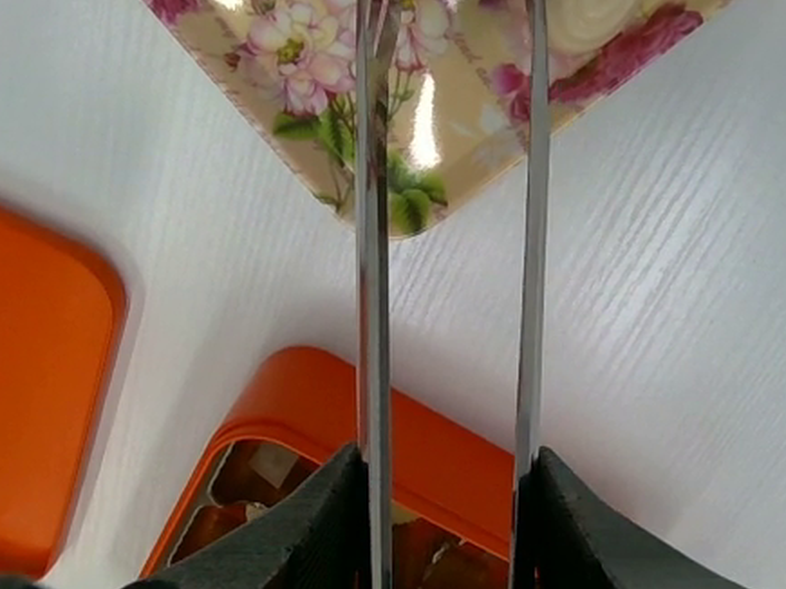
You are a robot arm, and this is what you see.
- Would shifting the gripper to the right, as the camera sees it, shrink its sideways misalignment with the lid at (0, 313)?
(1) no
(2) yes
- 1
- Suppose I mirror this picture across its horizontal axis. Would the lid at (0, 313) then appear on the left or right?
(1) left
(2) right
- 1
